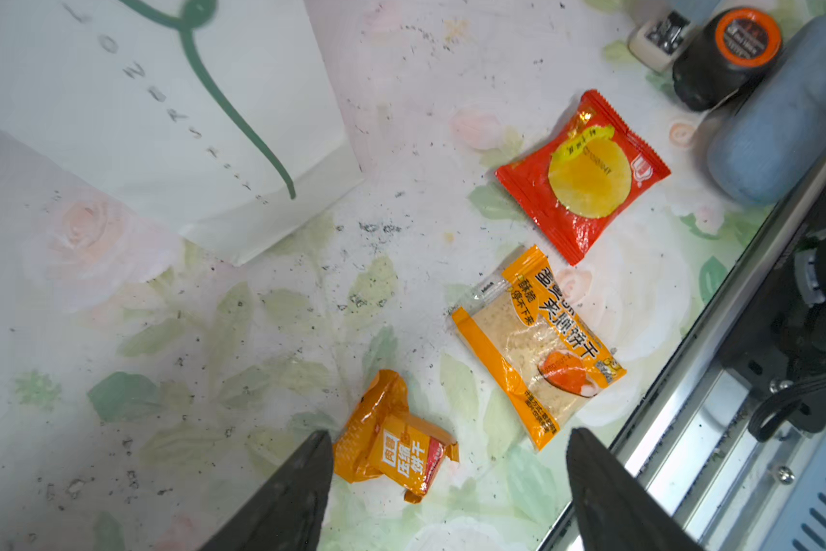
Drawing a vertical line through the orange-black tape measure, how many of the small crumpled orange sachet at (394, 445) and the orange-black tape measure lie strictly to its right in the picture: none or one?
none
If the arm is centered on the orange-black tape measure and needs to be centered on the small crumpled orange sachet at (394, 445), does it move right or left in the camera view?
left
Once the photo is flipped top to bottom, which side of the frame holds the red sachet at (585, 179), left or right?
right
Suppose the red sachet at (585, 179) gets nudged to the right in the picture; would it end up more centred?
no
